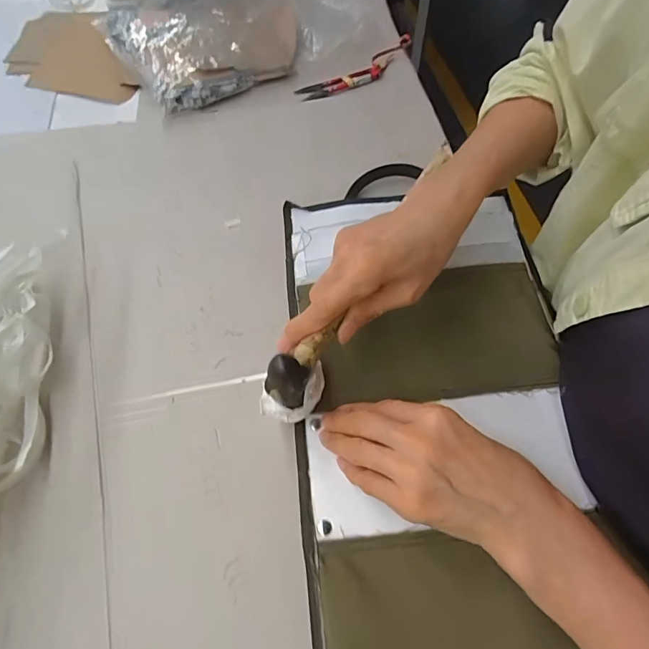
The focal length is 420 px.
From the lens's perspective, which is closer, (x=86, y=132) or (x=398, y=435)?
(x=398, y=435)

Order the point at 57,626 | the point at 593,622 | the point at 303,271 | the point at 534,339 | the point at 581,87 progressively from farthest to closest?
the point at 303,271 → the point at 534,339 → the point at 581,87 → the point at 57,626 → the point at 593,622

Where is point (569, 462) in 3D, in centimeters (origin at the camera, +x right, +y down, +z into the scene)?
(17.9, 10.1, 30.2)

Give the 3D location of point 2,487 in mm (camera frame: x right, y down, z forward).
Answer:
(-224, 114, 293)

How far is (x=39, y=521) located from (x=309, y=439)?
19.8cm

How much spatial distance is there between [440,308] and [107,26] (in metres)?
0.604

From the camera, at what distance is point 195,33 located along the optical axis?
552mm

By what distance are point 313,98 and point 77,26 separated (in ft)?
1.185

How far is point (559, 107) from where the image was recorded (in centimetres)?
33.8

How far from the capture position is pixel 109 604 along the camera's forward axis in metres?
0.288

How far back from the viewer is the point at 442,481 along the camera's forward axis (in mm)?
236

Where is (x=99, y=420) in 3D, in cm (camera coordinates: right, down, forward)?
(-17.9, 7.7, 33.4)

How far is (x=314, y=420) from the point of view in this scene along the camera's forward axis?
0.324 meters

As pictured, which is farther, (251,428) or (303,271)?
(303,271)

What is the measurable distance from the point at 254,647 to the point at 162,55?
637mm

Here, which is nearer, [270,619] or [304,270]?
[270,619]

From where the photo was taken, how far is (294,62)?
1.869 ft

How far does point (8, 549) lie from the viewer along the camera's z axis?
0.282 m

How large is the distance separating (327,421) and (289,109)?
42.4 cm

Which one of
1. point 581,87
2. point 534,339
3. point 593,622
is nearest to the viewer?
point 593,622

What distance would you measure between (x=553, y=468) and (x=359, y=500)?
0.477ft

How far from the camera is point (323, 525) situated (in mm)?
282

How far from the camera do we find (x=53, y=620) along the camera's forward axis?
27.2cm
